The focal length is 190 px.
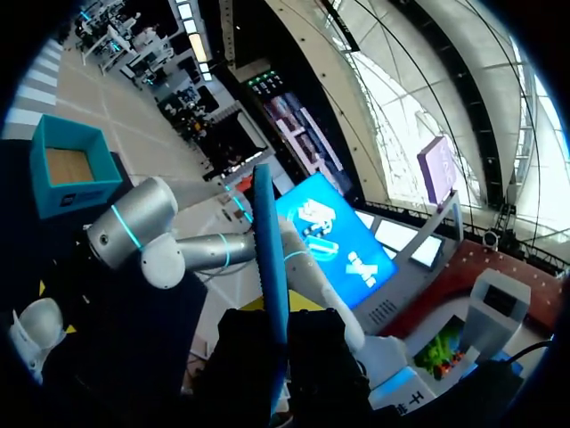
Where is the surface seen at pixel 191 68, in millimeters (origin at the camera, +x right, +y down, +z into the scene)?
(-3414, -5543, 4660)

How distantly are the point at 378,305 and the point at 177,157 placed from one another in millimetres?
5569

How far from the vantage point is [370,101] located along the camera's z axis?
5.37 meters

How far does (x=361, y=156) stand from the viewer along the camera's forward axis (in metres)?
6.85

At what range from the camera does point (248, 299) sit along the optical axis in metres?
3.31

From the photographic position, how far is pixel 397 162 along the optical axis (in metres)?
5.55

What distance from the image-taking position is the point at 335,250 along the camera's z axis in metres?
1.36

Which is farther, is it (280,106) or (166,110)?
(280,106)

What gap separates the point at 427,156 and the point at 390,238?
207.7cm

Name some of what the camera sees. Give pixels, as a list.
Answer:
- insole (270, 259)

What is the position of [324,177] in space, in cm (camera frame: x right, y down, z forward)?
(34.7, -34.2, 154.1)

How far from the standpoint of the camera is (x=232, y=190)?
7.25 metres

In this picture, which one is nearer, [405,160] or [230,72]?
[405,160]

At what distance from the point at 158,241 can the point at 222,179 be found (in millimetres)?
7701

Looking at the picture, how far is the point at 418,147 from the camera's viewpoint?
4.82m

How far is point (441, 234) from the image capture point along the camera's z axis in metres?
2.83

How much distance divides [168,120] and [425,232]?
7.60 meters

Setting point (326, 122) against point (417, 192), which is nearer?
point (417, 192)
